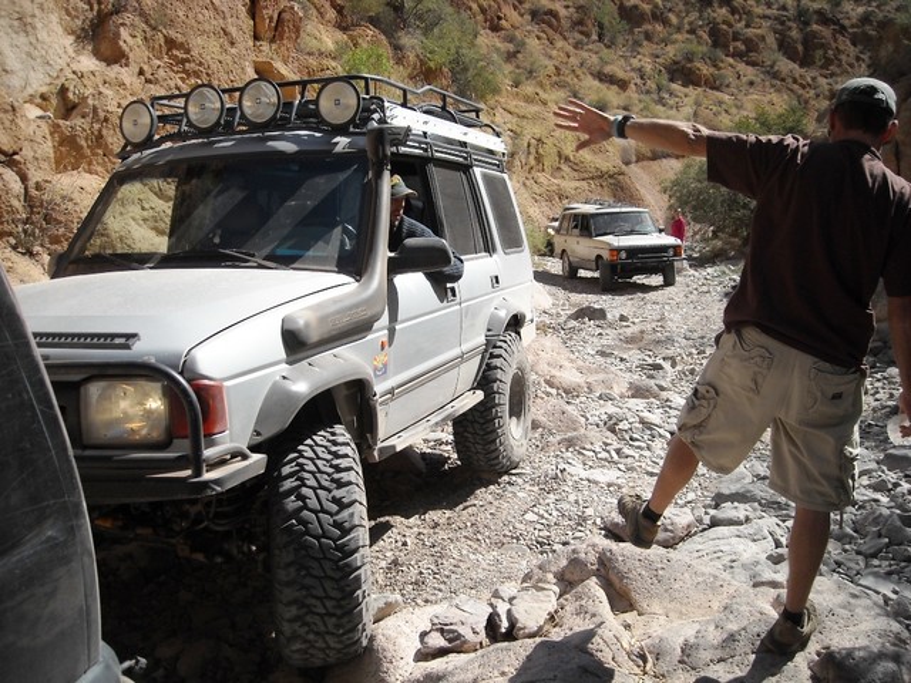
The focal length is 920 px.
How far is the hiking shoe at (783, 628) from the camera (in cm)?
293.0
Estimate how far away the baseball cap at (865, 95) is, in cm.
281.0
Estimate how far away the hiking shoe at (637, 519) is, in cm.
333.0
